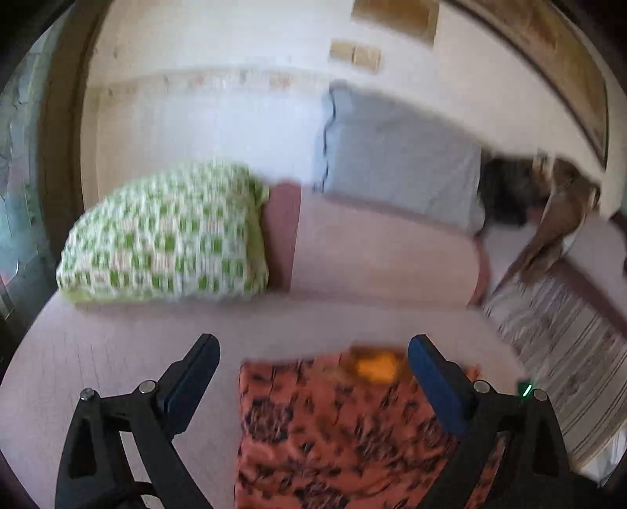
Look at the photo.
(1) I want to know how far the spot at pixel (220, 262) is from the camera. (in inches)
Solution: 18.9 inches
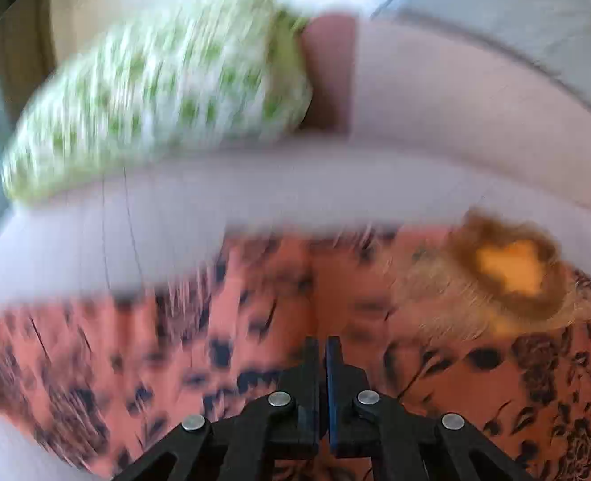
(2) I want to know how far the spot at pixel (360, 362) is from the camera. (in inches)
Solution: 6.3 inches
